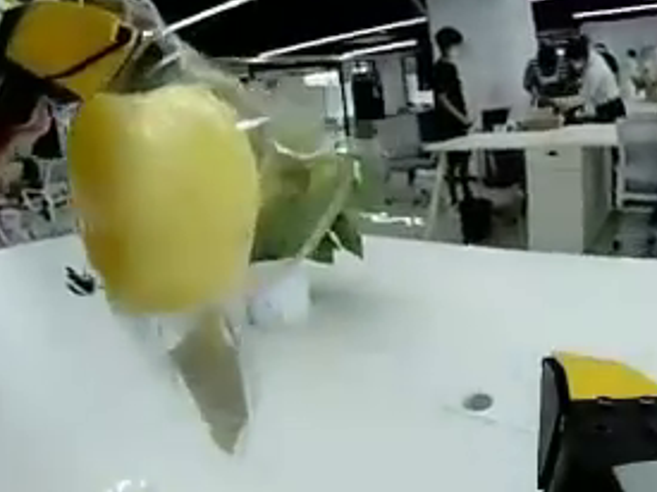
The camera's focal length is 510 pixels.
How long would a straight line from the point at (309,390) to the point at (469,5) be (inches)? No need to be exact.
203 inches

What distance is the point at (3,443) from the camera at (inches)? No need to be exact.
21 inches

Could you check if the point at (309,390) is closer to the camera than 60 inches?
Yes

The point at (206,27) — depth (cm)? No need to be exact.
525 centimeters

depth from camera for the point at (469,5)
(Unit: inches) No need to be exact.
189 inches

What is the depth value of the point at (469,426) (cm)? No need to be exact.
55 centimeters

